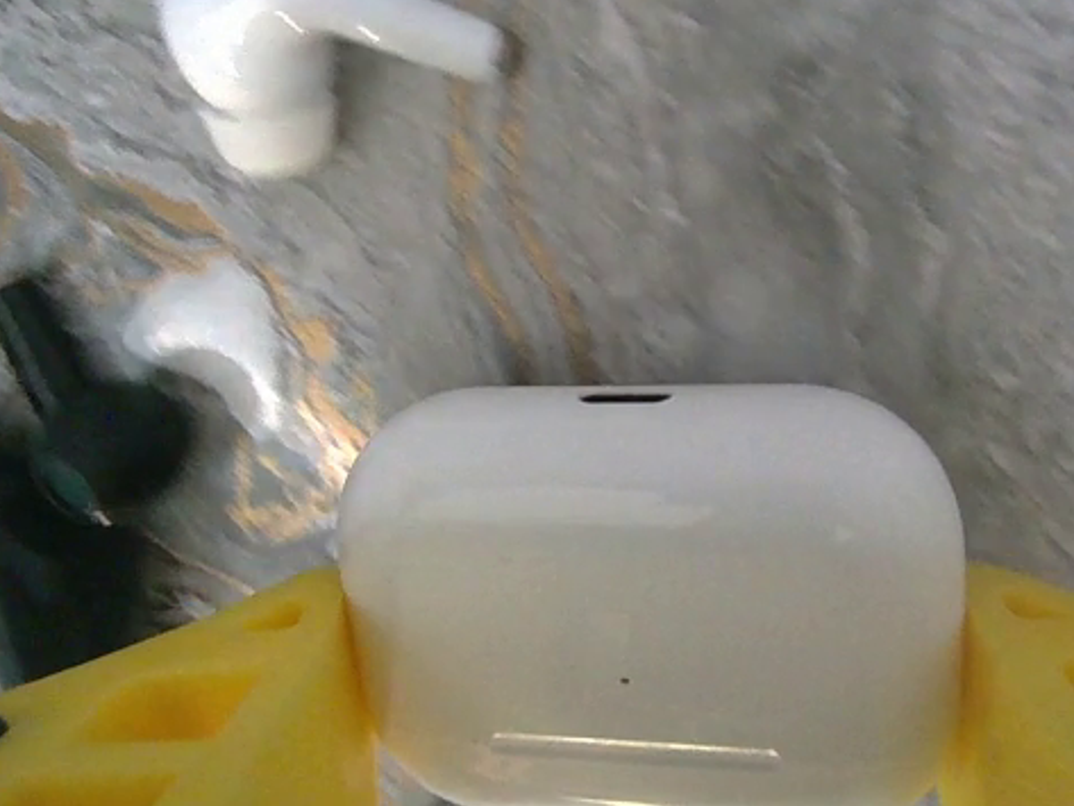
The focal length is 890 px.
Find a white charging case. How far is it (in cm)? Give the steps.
Position in the image: (670, 602)
Opposite edges: (350, 606), (963, 606)
Size in the image = 963 - 350 = 613 px
True size ~ 5.4 cm
Distance = focal length * true size / size in the image = 890 * 5.4 / 613 = 7.8 cm
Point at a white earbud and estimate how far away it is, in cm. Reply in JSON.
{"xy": [250, 21], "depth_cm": 8.2}
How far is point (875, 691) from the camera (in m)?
0.074
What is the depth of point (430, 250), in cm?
9.8
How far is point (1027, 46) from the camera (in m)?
0.086
